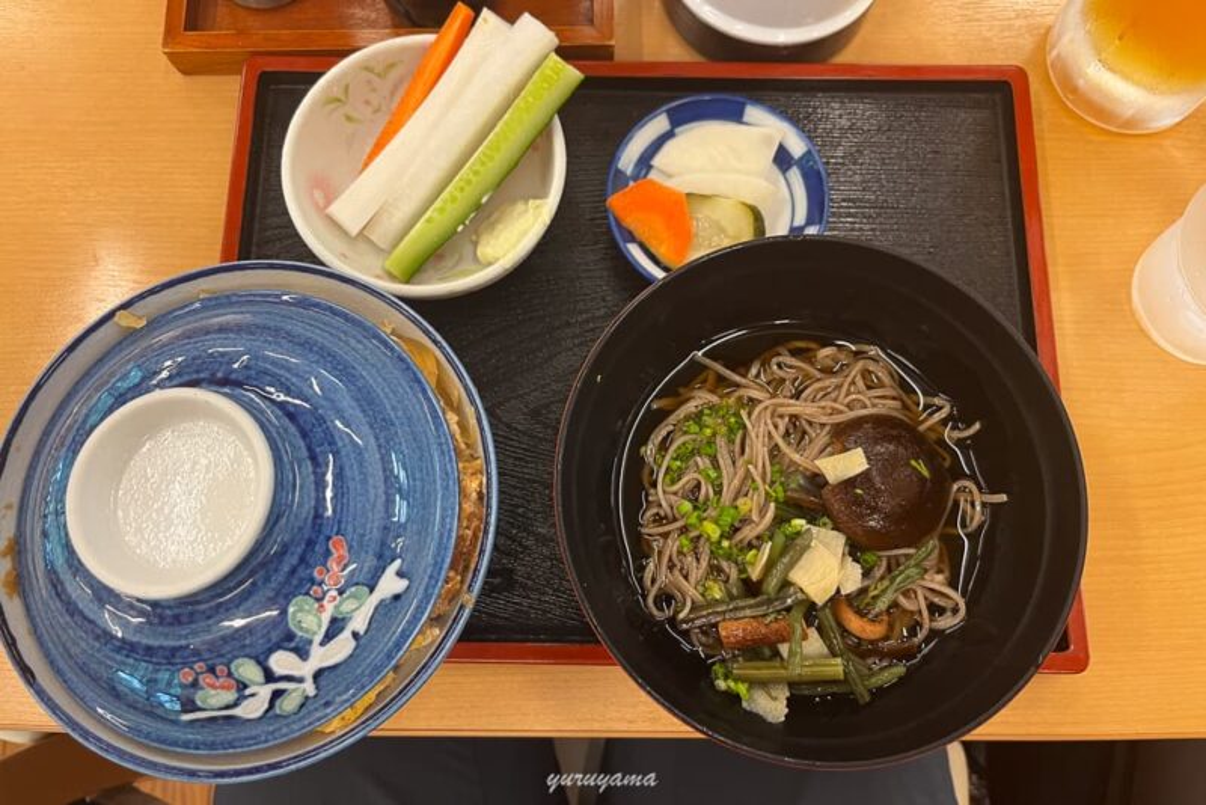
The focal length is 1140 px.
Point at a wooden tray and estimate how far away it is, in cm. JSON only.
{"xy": [578, 281], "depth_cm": 52.6}
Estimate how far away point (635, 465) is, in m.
0.482
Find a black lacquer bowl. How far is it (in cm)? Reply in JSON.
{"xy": [939, 356], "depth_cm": 45.7}
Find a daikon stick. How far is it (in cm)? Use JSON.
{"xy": [462, 128], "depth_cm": 50.1}
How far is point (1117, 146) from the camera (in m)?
0.544
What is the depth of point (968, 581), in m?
0.458
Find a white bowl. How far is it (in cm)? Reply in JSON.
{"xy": [344, 151], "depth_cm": 51.9}
